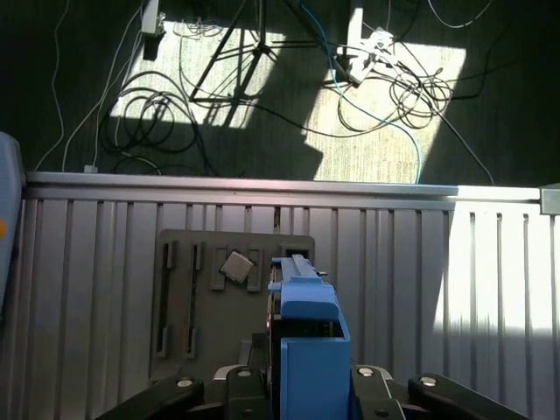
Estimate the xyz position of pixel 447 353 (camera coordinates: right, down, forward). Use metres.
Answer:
(0.233, 0.193, 0.477)

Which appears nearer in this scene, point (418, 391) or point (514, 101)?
point (418, 391)

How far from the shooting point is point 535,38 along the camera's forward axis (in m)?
1.406

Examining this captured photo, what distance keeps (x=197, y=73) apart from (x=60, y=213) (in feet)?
3.403

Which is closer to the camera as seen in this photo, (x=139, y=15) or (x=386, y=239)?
(x=386, y=239)

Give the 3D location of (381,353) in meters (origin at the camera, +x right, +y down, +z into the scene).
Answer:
(0.140, 0.190, 0.472)

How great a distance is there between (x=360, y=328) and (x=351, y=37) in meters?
1.206

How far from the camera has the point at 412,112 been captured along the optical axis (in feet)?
4.545

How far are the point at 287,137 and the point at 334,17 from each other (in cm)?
51.6

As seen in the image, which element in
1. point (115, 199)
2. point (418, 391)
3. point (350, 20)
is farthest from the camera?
point (350, 20)

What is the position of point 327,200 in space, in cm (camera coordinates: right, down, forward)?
(6.6, -1.9, 48.2)

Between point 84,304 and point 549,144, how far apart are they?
5.518 feet

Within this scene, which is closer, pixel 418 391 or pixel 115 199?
pixel 418 391

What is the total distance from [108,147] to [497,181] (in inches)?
60.31

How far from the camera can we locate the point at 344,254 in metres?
0.479

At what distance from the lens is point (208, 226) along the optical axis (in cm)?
47.0

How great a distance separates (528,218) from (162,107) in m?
1.236

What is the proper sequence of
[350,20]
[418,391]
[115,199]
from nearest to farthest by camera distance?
[418,391], [115,199], [350,20]

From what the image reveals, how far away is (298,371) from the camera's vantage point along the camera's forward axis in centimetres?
10.3

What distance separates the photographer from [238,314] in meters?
0.455

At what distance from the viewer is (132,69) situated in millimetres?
1331

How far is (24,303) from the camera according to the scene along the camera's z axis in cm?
45.1

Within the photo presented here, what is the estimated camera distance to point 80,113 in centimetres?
131.3
